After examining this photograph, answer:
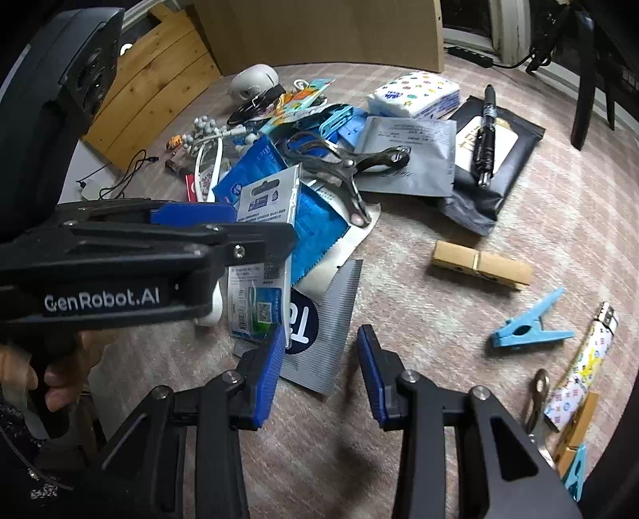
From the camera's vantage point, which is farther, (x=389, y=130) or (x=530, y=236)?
(x=389, y=130)

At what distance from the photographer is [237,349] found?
151 mm

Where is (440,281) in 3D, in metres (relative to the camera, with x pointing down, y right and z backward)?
(0.008, 0.067, -0.126)

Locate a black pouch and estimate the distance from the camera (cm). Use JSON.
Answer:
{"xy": [514, 161], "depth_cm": 12.0}

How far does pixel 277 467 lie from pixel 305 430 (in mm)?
36

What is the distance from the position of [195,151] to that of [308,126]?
158 mm

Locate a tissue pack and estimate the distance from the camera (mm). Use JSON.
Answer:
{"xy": [415, 96], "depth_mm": 151}

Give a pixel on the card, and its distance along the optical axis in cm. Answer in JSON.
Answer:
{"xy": [268, 200], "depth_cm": 15.1}

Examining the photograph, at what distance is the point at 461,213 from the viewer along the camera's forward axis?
12.4cm

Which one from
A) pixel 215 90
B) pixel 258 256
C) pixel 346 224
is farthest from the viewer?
pixel 215 90

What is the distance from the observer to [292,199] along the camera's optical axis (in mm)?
140

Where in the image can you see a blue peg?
[531, 327]

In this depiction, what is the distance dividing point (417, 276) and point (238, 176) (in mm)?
155

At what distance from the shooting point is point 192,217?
14.0 cm

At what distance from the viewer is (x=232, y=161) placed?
22.0cm

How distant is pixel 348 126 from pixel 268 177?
0.094 m

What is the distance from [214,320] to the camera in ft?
0.500

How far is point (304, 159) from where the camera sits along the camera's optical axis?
0.530 feet

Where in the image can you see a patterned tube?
[583,359]

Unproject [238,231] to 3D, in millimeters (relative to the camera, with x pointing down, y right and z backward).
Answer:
(-14, -33, -95)

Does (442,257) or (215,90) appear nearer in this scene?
(442,257)

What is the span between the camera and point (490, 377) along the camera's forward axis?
0.315ft

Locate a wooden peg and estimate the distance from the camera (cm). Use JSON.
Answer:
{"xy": [479, 268], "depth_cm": 10.9}
